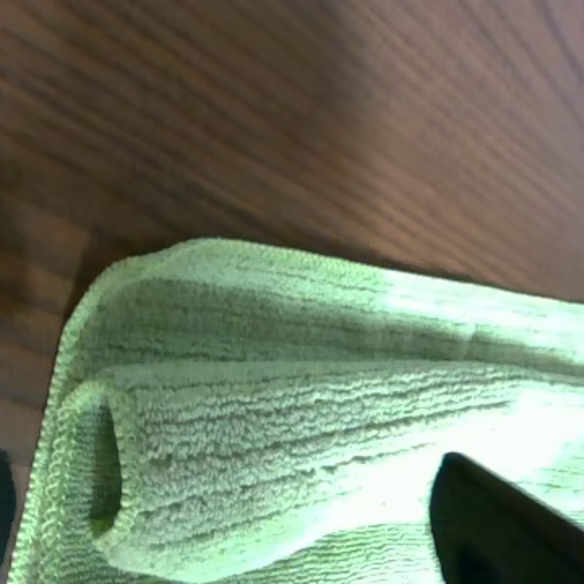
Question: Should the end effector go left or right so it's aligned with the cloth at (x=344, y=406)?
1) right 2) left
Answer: 1

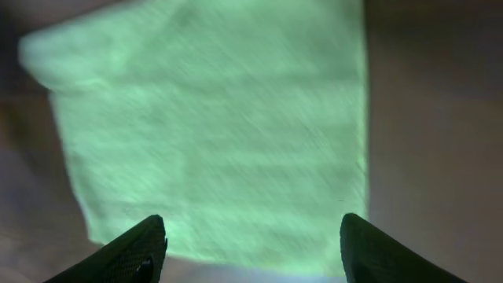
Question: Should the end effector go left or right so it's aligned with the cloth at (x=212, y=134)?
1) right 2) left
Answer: 2

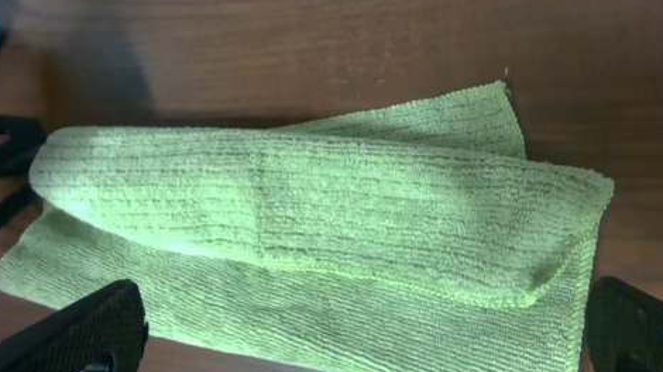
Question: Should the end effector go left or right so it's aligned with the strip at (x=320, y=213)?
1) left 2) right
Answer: 1

